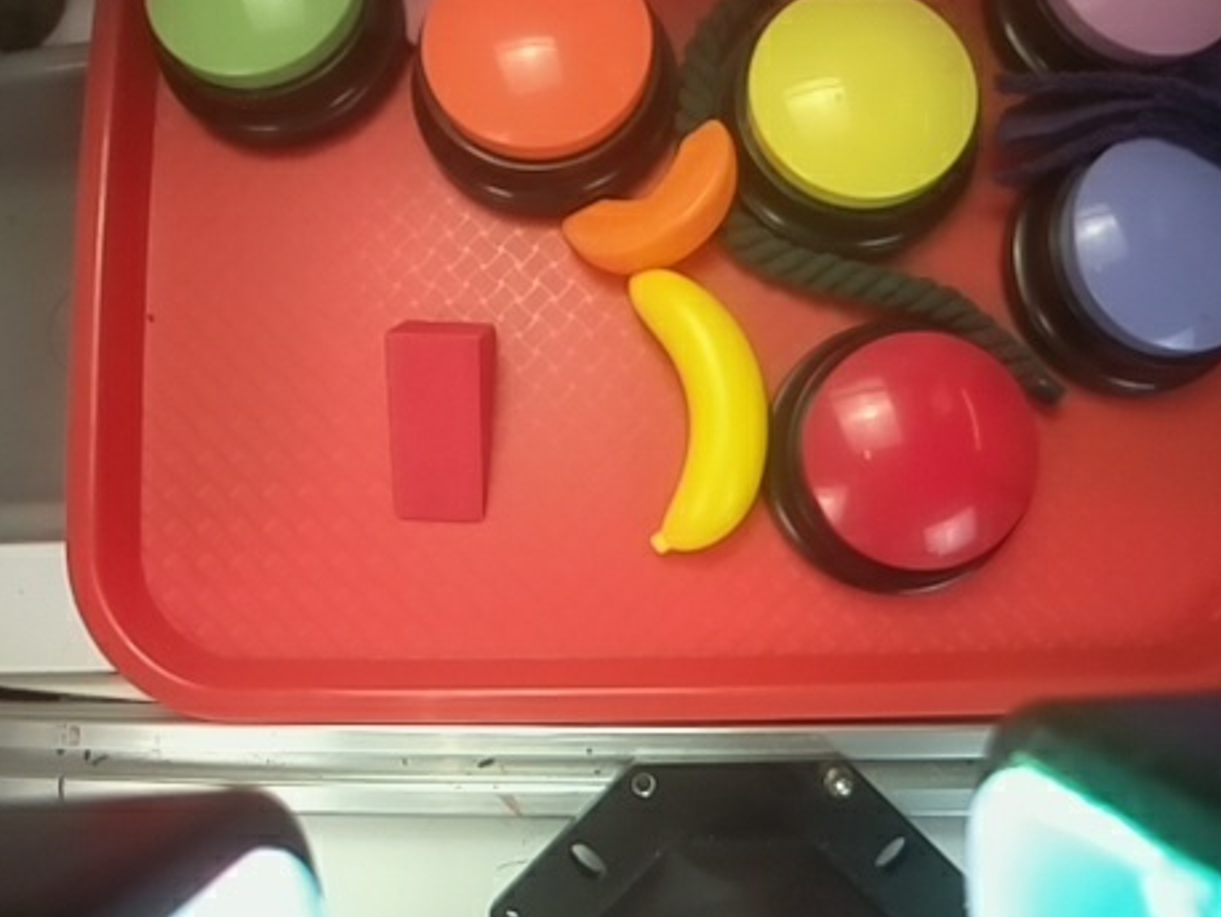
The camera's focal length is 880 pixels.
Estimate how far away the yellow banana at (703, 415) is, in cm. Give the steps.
Real size ≈ 8.2 cm
Edges: (692, 280), (715, 543)
Size in the image = √((715 − 692)² + (543 − 280)²) = 264 px
Depth = focal length × real size / size in the image = 880 × 8.2 / 264 = 27.3 cm
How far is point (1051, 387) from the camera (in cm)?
28.9
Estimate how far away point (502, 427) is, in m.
0.288
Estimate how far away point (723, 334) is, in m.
0.271
